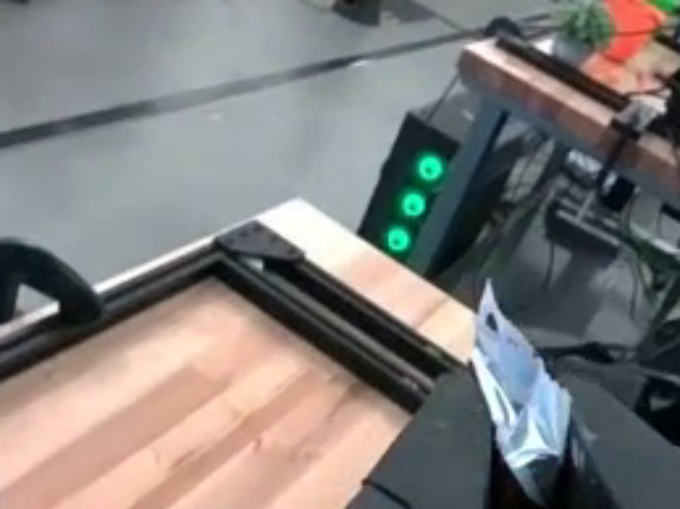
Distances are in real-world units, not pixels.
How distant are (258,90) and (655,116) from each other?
80.61 inches

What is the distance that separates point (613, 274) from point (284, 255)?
2422 mm

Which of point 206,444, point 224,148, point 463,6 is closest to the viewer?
point 206,444

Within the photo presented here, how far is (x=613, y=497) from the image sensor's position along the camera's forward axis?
2.86 inches

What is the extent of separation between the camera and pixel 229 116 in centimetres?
315.6

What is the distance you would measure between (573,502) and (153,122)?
9.721 ft

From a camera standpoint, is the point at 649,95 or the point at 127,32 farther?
the point at 127,32

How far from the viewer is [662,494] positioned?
70 millimetres

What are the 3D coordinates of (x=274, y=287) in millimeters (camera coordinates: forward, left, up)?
(742, 54, -29)

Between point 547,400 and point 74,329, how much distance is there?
574mm

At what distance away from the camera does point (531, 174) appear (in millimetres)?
2912

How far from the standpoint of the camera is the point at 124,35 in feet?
11.243

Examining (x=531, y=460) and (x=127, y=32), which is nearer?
(x=531, y=460)

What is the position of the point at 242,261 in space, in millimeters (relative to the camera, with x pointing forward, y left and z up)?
(756, 82, -6)

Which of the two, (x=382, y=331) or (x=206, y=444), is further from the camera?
(x=382, y=331)

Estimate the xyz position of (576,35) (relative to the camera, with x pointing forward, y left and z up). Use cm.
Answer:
(185.7, -52.8, 48.8)

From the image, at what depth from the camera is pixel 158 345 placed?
65.8 cm

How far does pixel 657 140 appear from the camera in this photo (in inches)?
64.27

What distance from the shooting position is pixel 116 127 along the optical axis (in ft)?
9.264

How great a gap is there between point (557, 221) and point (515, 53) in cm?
115.5

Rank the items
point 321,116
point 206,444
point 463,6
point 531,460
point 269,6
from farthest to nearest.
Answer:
point 463,6 → point 269,6 → point 321,116 → point 206,444 → point 531,460

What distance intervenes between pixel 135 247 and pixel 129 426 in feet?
5.794

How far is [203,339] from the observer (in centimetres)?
68.0
